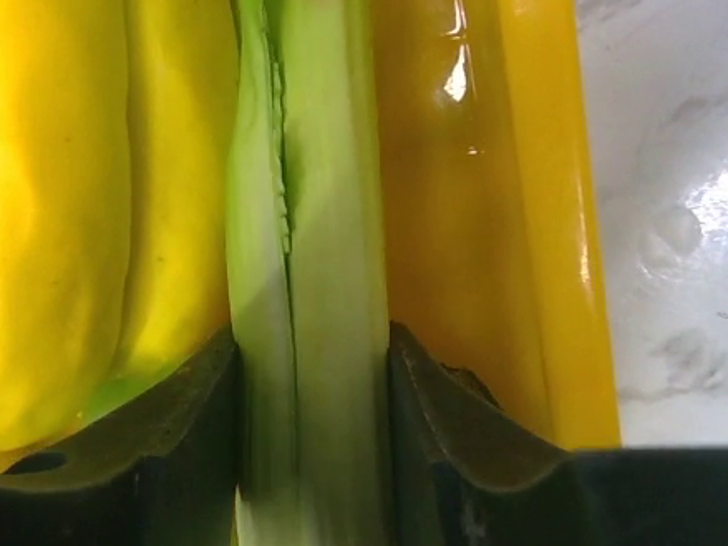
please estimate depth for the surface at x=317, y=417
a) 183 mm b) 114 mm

b)

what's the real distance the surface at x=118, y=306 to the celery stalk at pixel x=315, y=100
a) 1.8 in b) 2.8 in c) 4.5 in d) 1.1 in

b)

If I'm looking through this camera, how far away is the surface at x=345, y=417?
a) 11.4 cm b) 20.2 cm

a)

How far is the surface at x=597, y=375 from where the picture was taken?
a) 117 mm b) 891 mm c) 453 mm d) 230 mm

a)

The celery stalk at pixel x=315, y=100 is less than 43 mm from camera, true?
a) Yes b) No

b)

